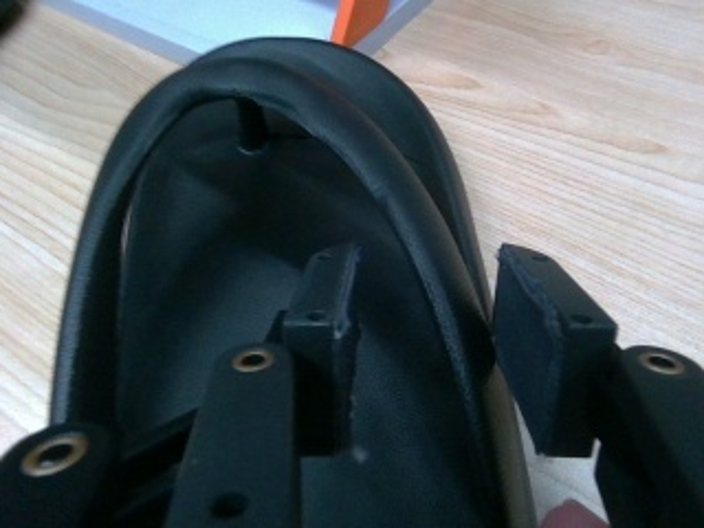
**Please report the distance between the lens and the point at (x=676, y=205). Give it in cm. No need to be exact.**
The depth is 17 cm.

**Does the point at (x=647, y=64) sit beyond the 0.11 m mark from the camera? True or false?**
True.

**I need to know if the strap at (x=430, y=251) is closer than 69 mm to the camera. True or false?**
False.

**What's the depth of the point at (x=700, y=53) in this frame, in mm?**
The camera is 222 mm from the point at (x=700, y=53).

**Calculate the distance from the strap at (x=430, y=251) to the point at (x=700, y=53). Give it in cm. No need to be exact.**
They're about 23 cm apart.

